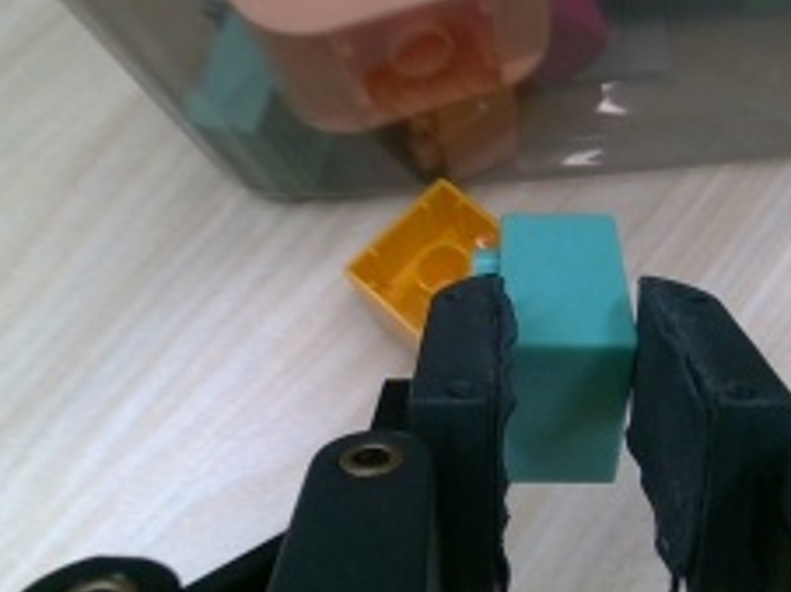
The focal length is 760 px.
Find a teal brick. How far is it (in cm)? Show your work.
Position in the image: (561, 246)
Edge pixels: (567, 214), (572, 480)
Size in pixels = sqrt((572 - 567)**2 + (480 - 214)**2) = 266 px
Physical size ~ 4.4 cm
Depth = focal length * physical size / size in pixels = 760 * 4.4 / 266 = 12.6 cm
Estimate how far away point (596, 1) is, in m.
0.135
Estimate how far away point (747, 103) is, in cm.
16.9
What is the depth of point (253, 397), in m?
0.181
